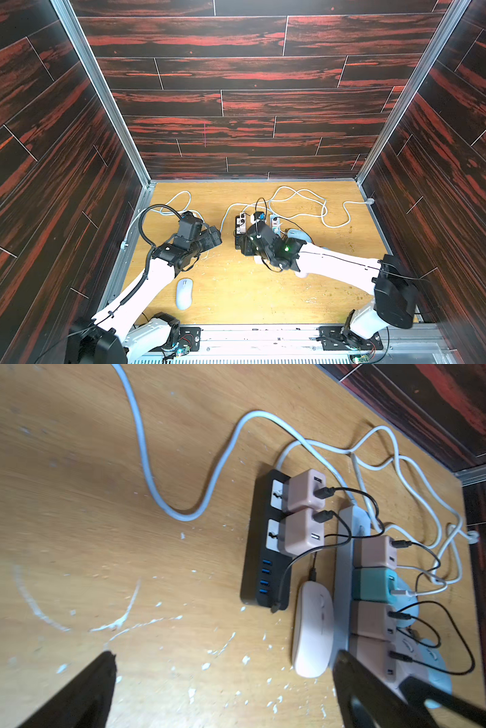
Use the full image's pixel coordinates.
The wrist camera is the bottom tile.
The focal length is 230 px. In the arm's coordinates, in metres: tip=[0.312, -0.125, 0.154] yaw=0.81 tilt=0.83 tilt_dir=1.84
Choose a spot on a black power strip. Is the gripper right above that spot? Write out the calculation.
Black power strip: pixel (259, 580)
Spot straight below the gripper: (144, 618)
Error right in the picture ≈ 0.114 m
Error up in the picture ≈ 0.034 m
Picture right, in the arm's axes = (cos(yaw), sin(yaw)) = (cos(0.81), sin(0.81)) = (0.689, 0.724)
Picture up, in the arm's axes = (-sin(yaw), cos(yaw)) = (-0.724, 0.689)
Move = error right × picture right + error up × picture up = 0.114 × (0.689, 0.724) + 0.034 × (-0.724, 0.689) = (0.054, 0.106) m
Target = tip + move = (0.312, -0.125) + (0.054, 0.106) = (0.366, -0.019) m
Length of the move = √(0.054² + 0.106²) = 0.119 m
Lined up (within 0.02 m)? 0.119 ≥ 0.02, so no
